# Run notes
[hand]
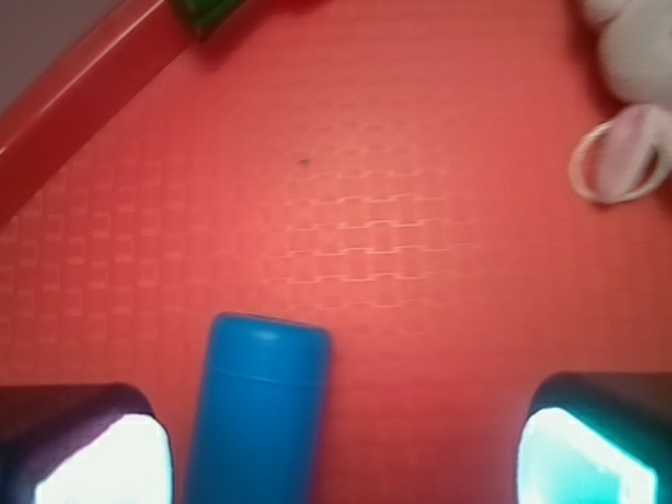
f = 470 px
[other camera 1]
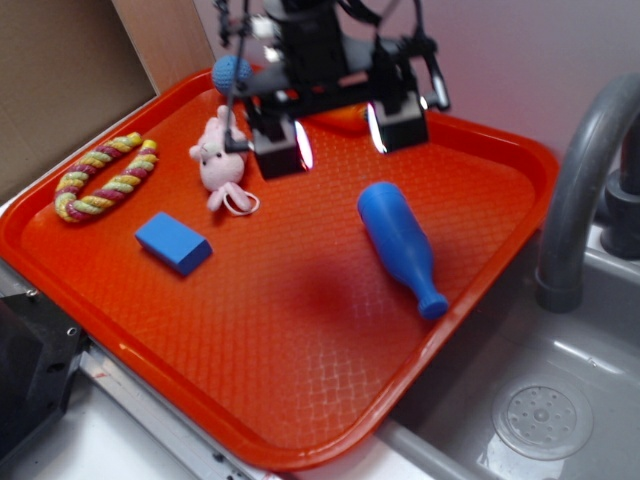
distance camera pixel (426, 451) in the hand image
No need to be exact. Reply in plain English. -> 141 millimetres.
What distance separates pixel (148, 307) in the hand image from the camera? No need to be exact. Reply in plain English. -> The depth is 148 millimetres.
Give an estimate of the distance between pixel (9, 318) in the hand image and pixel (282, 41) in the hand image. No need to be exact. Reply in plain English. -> About 131 millimetres.
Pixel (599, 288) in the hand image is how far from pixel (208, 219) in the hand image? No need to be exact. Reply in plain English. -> It comes to 126 millimetres.
